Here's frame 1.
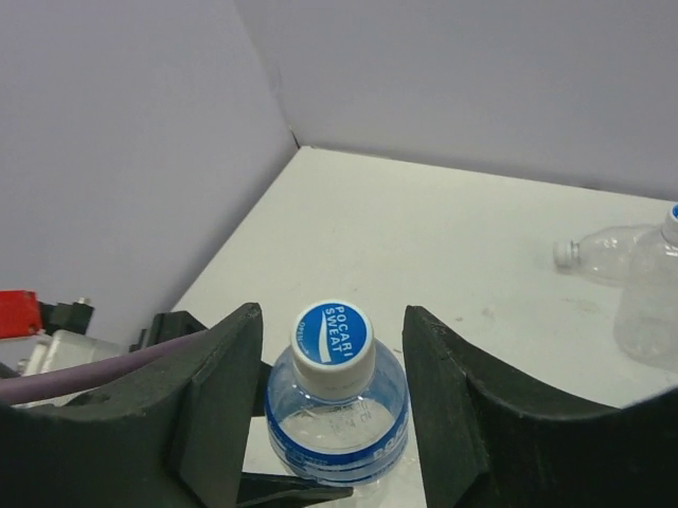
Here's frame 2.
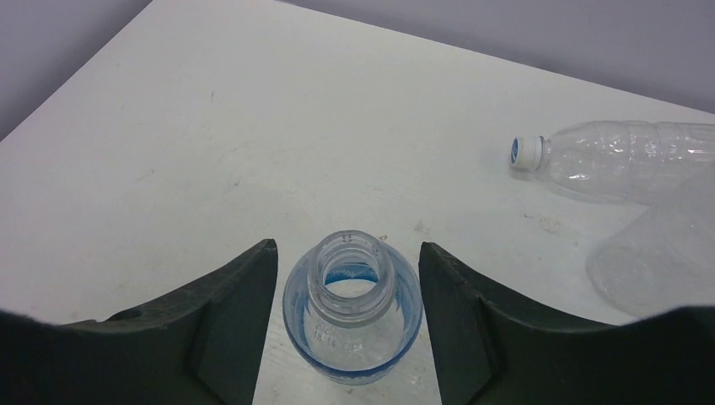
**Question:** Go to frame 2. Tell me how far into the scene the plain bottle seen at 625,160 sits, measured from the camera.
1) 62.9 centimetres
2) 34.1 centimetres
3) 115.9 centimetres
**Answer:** 2) 34.1 centimetres

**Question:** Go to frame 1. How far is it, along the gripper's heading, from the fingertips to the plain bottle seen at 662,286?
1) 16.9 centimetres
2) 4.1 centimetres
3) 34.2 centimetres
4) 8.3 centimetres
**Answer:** 1) 16.9 centimetres

